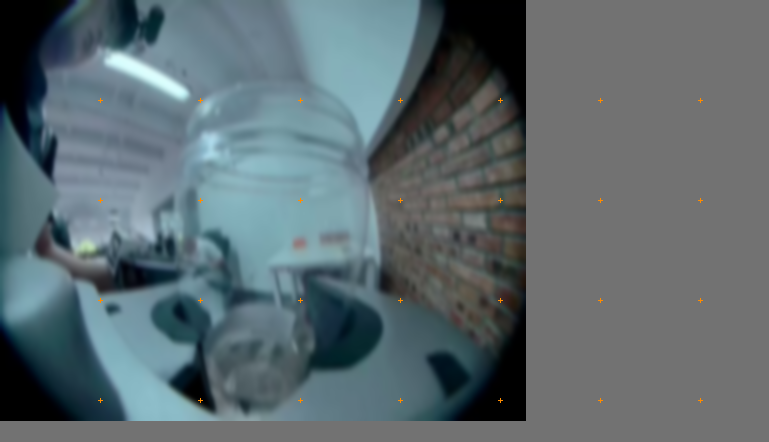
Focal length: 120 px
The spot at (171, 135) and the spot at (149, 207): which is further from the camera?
the spot at (149, 207)
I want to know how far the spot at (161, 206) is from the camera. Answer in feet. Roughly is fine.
about 11 feet
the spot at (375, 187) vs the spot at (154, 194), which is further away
the spot at (154, 194)
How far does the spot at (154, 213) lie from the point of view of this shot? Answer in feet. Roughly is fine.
about 12 feet
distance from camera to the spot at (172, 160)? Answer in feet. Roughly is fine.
about 9 feet
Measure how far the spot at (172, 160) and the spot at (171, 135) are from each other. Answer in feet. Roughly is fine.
about 2 feet
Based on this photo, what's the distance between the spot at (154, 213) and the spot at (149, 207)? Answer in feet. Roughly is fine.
about 1 foot
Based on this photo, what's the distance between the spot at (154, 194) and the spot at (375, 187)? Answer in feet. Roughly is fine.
about 16 feet
